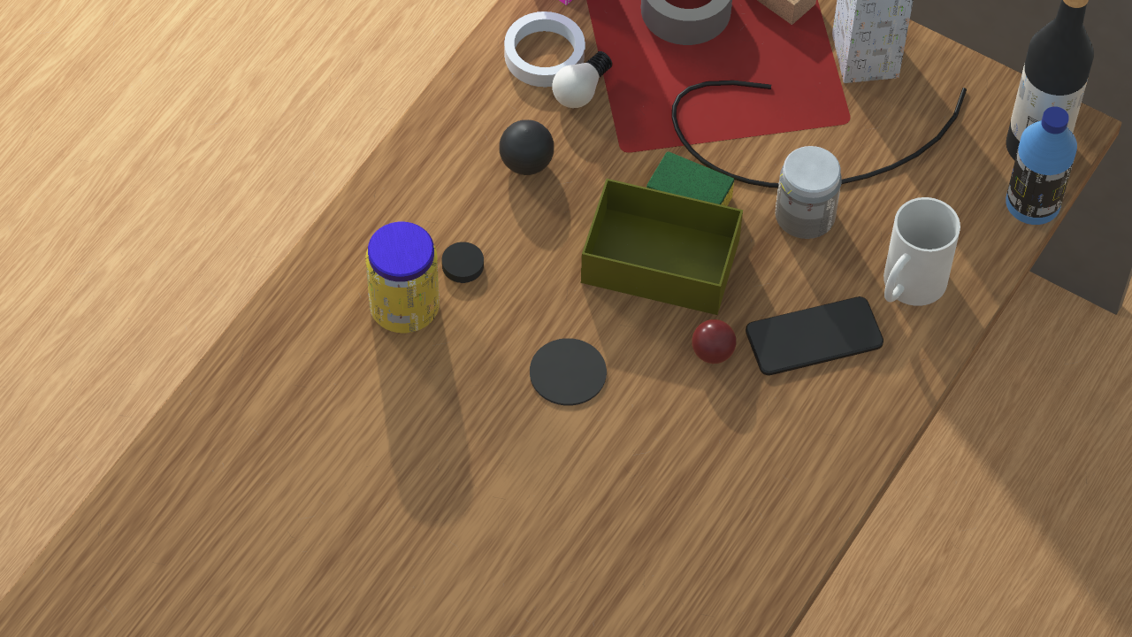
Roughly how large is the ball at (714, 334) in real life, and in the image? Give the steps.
True size ~ 5.0 cm
Opposite edges: (714, 319), (714, 363)
Size in the image = 363 - 319 = 44 px
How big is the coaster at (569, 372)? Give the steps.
True size ~ 8.8 cm
Opposite edges: (530, 372), (606, 372)
Size in the image = 606 - 530 = 76 px
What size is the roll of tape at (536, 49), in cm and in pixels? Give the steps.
True size ~ 9.9 cm
Opposite edges: (504, 49), (584, 49)
Size in the image = 584 - 504 = 80 px
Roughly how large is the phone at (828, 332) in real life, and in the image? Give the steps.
True size ~ 15.1 cm
Opposite edges: (752, 350), (875, 321)
Size in the image = sqrt((875 - 752)**2 + (350 - 321)**2) = 126 px
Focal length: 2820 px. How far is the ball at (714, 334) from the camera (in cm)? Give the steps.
Distance = focal length * true size / size in the image = 2820 * 5.0 / 44 = 320.5 cm
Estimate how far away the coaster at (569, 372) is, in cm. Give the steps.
Distance = focal length * true size / size in the image = 2820 * 8.8 / 76 = 326.5 cm
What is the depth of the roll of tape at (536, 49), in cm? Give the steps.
Distance = focal length * true size / size in the image = 2820 * 9.9 / 80 = 349.0 cm
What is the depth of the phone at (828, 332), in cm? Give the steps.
Distance = focal length * true size / size in the image = 2820 * 15.1 / 126 = 338.0 cm
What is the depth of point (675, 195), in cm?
333.7
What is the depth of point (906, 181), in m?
3.428
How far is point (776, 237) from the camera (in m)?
3.381
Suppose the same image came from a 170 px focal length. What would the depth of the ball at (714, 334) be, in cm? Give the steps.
Distance = focal length * true size / size in the image = 170 * 5.0 / 44 = 19.3 cm
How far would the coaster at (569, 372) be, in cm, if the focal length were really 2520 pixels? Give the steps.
Distance = focal length * true size / size in the image = 2520 * 8.8 / 76 = 291.8 cm
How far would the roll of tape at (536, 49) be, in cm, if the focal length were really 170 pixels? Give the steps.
Distance = focal length * true size / size in the image = 170 * 9.9 / 80 = 21.0 cm
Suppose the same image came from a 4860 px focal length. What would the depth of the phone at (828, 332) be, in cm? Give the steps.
Distance = focal length * true size / size in the image = 4860 * 15.1 / 126 = 582.4 cm
